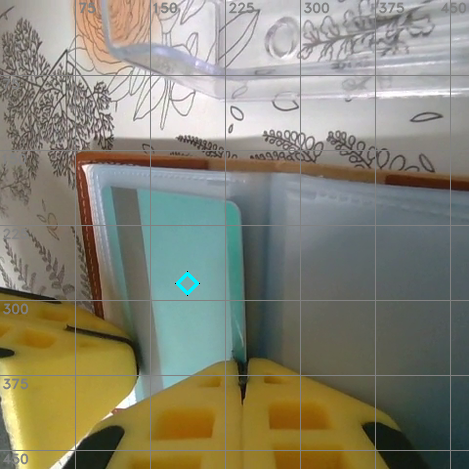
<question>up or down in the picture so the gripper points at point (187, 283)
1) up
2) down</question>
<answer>1</answer>
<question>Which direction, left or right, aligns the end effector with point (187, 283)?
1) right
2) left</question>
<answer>2</answer>
